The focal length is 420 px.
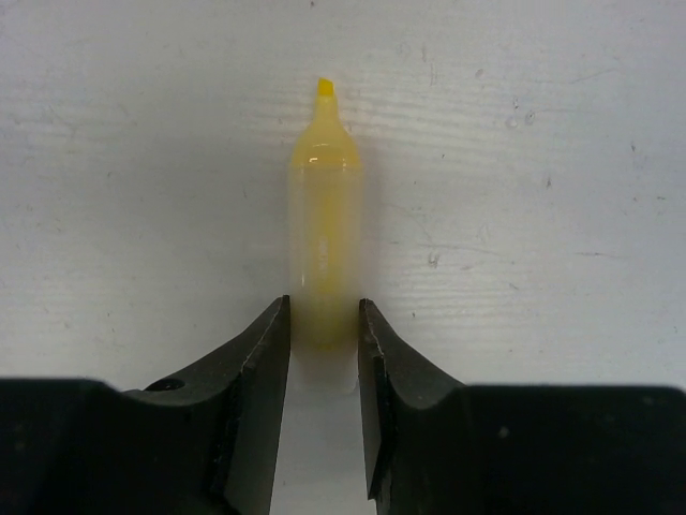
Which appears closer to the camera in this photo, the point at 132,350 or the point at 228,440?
the point at 228,440

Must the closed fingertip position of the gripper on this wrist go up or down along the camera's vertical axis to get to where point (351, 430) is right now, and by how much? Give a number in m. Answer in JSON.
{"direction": "down", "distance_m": 0.048}

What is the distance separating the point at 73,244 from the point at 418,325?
0.125 metres

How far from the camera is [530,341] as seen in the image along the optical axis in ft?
0.511

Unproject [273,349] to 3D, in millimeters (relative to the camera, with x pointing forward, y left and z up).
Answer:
(98, 16, -20)

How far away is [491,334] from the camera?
155 millimetres

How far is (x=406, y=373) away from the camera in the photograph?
0.272 feet

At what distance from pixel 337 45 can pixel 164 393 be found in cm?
11.5

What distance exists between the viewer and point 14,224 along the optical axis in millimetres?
143

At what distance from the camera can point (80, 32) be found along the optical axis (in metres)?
0.130

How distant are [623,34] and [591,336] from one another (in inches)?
4.06

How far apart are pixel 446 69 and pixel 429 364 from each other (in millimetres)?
97

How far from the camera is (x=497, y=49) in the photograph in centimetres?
13.4

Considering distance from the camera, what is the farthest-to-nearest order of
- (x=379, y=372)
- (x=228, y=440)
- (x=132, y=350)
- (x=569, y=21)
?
1. (x=132, y=350)
2. (x=569, y=21)
3. (x=379, y=372)
4. (x=228, y=440)

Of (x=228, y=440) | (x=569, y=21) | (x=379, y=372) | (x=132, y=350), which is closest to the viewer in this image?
(x=228, y=440)

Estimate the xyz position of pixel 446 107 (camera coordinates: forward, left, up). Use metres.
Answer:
(0.138, -0.034, 0.051)

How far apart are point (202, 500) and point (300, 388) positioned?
9.7 centimetres

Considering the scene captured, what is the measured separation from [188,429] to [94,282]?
0.121 meters

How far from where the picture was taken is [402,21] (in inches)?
5.19

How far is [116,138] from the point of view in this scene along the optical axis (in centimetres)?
13.7

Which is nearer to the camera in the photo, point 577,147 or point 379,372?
point 379,372

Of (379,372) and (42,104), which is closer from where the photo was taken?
(379,372)

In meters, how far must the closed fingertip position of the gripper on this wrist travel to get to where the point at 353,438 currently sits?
0.054

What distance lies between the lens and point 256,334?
107mm

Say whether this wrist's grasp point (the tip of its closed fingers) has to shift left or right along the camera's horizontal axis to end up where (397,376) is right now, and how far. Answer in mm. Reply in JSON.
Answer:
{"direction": "right", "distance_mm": 17}

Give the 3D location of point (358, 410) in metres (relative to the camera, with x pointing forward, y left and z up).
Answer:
(0.160, -0.006, -0.056)

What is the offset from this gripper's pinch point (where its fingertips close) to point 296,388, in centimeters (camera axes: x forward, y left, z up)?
(0.8, 1.1, -3.0)
